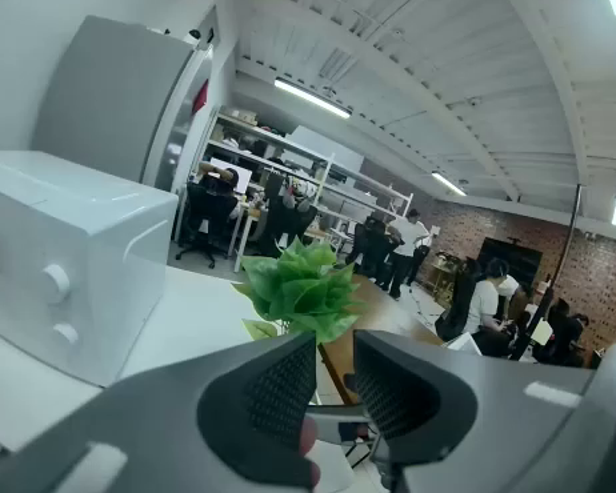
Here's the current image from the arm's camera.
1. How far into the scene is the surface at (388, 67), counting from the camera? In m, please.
1.748 m
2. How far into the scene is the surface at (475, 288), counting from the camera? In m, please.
1.622 m
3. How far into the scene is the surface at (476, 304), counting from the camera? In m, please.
1.584 m
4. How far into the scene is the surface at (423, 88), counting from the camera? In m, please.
1.917 m
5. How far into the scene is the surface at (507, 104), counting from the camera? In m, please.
1.380 m
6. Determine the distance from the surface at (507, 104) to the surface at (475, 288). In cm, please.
229.5 cm
